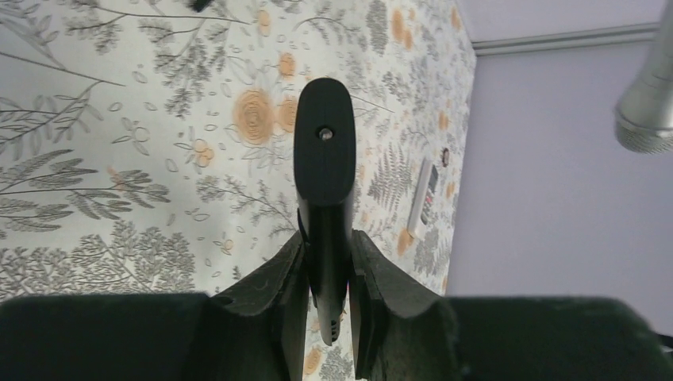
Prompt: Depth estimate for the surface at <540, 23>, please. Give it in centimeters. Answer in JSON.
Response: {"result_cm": 75.5}

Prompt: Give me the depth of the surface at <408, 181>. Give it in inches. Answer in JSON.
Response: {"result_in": 21.2}

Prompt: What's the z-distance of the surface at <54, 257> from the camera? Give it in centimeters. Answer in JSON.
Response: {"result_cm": 15.3}

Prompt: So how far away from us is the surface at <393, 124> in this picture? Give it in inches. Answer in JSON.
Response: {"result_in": 18.3}

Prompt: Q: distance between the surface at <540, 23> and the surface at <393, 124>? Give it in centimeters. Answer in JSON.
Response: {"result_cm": 55.5}

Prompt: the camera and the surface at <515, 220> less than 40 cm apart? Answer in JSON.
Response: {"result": false}

